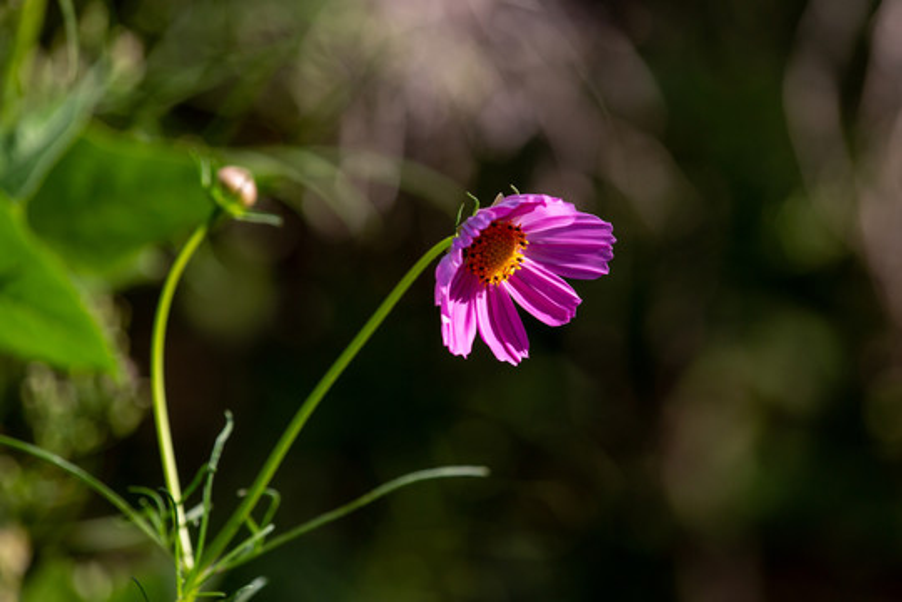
<question>Which is further off, the broad green leaf at pixel (116, 199) or the green stem at pixel (161, 388)?
(1) the green stem (2) the broad green leaf</question>
<answer>2</answer>
<question>What's the actual width across the yellow flower center?
(1) 47 mm (2) 27 mm (3) 16 mm</question>
<answer>3</answer>
<question>With the gripper opened to 30 mm, will the broad green leaf at pixel (116, 199) fit between the fingers?
(1) Yes (2) No</question>
<answer>2</answer>
<question>Teleop here, how wide is the green stem at pixel (161, 388) so I can set the jaws (mm)? No need to be exact.</question>
<answer>2 mm.</answer>
<question>What is the longest measurement of the green stem at pixel (161, 388)?
(1) 29 mm (2) 125 mm (3) 48 mm (4) 77 mm</question>
<answer>4</answer>
